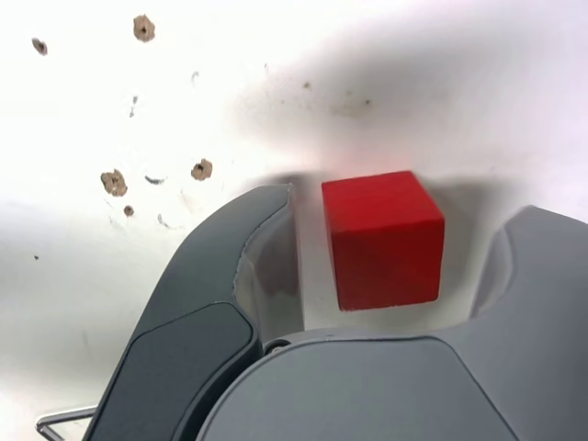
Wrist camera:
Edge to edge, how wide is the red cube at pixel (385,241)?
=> roughly 3.9 centimetres
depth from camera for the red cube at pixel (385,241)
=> roughly 12.5 centimetres
